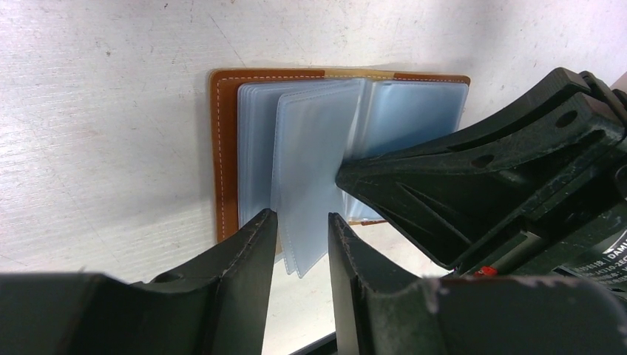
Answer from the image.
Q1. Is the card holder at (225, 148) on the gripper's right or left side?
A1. left

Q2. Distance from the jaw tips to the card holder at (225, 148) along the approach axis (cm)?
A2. 2.8

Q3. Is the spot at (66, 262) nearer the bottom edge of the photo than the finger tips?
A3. yes

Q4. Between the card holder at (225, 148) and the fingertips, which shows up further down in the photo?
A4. the fingertips

